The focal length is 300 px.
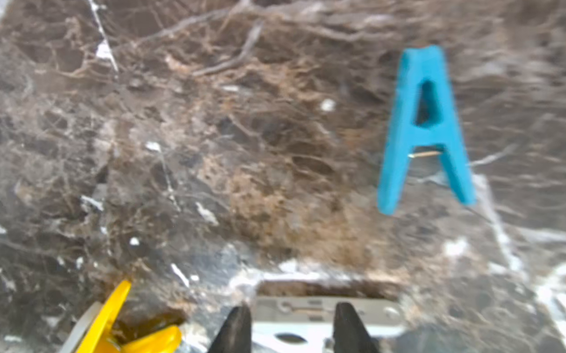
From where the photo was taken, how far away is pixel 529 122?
0.315 ft

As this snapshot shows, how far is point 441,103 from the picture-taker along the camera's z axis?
8.7cm

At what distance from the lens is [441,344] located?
0.413 feet

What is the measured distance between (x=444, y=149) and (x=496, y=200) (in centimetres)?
3.1

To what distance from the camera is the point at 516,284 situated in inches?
4.54

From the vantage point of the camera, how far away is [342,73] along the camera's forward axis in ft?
0.308

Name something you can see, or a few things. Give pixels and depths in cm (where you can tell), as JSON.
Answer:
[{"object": "yellow clothespin", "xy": [114, 348], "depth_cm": 12.7}, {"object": "blue clothespin", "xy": [425, 130], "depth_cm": 8.9}, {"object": "grey clothespin", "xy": [369, 313]}]

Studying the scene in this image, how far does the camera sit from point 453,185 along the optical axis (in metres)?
0.102

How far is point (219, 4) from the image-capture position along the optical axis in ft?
0.293

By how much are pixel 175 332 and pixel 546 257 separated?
0.142 m

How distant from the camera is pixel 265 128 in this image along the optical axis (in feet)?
0.331

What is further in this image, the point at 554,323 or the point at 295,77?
the point at 554,323

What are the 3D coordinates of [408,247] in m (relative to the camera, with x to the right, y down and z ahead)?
(0.047, 0.024, 0.113)

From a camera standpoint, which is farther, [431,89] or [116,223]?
[116,223]

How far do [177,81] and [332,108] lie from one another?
0.052m

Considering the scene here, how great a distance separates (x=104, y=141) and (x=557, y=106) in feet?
0.498

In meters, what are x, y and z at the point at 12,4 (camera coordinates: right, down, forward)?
(-0.085, -0.051, 0.093)
